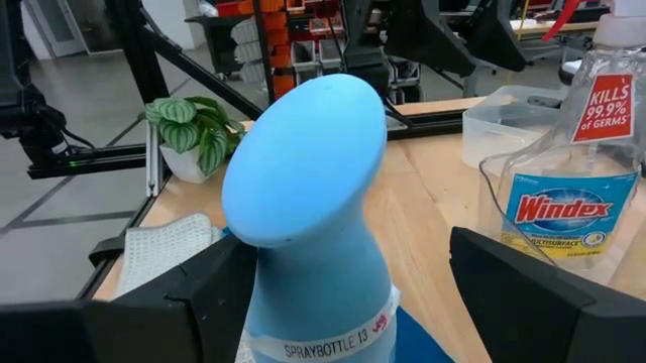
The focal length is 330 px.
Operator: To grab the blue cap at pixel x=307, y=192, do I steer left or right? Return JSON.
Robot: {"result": "left"}
